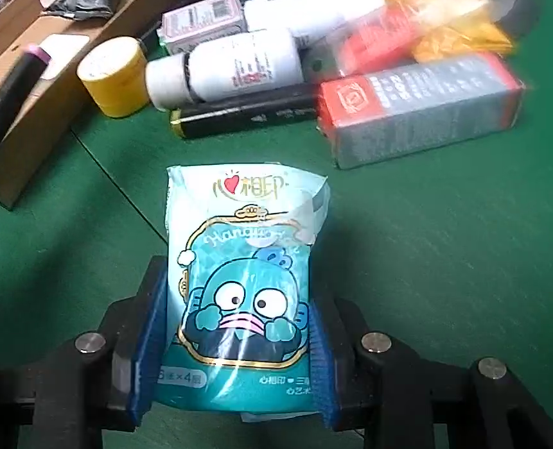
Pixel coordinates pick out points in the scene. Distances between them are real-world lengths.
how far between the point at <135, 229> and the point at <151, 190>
22 millimeters.
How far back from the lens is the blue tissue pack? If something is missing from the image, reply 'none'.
99 millimeters.
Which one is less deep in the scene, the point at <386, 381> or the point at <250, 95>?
The point at <386, 381>.
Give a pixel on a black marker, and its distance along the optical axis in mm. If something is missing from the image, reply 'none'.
<245, 117>, 185 millimeters
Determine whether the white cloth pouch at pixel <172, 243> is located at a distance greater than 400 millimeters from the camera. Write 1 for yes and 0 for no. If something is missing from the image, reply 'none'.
none
